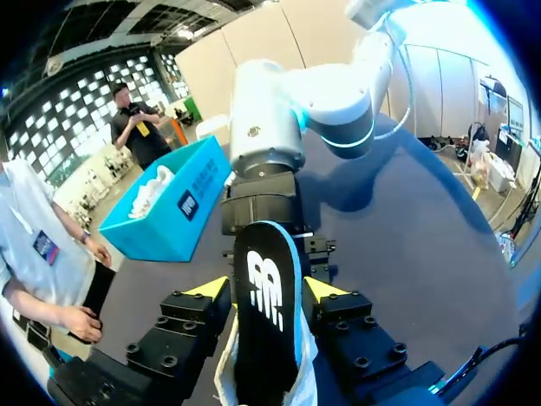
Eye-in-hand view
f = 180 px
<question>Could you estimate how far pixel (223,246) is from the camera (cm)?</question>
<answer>35.7 centimetres.</answer>
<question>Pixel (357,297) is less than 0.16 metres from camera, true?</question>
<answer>Yes.</answer>
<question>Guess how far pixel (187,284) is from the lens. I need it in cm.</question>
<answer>30.6 centimetres.</answer>
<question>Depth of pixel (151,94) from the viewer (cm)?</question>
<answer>516.1 centimetres.</answer>
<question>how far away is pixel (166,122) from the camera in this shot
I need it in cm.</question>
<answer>281.0 centimetres.</answer>
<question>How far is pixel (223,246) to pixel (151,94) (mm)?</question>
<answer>7956 millimetres.</answer>
